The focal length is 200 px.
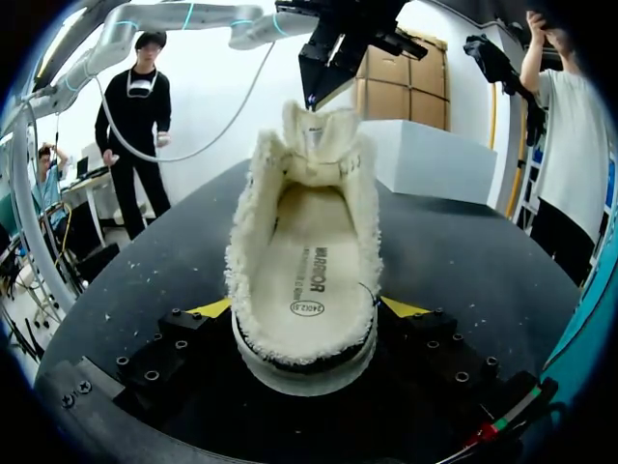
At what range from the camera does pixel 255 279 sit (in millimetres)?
109

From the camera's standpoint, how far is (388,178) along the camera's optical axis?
0.386 meters

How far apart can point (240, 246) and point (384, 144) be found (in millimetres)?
405

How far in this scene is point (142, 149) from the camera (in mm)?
805

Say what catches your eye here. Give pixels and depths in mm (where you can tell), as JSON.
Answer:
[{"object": "tongue", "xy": [310, 127]}, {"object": "insole", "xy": [308, 260], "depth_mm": 135}]

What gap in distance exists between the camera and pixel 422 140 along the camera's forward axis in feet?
1.032

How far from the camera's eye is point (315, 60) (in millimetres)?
111

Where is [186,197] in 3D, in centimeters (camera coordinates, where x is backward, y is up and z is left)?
(-31.5, 5.5, 21.7)

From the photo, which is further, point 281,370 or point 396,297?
point 396,297

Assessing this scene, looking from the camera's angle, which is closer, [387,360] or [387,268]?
[387,360]

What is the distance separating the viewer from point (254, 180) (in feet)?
0.364

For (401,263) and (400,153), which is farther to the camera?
(400,153)

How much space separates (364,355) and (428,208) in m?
0.305

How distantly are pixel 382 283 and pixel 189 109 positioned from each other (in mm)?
1850

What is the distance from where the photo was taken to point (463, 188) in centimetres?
35.6

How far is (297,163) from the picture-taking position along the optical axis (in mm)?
150

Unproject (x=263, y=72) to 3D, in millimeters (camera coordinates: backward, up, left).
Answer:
(-1183, 1183, 342)

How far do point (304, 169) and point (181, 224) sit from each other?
0.179 metres
